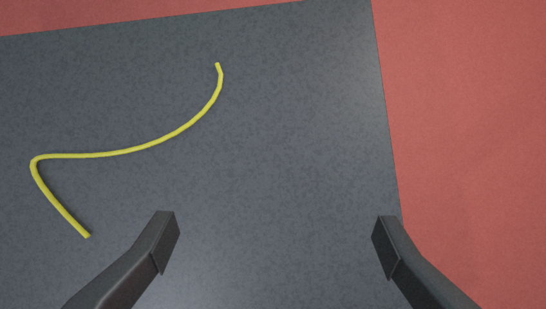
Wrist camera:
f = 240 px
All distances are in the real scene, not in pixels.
* **Distance (the spot at [337, 137], the spot at [183, 287]):** 296 mm.
* **range to the spot at [47, 67]:** 333 mm.
* **shallower of the spot at [161, 2] and the spot at [337, 137]:** The spot at [337, 137].
* **the spot at [47, 67] → the spot at [280, 111] length:** 336 mm.
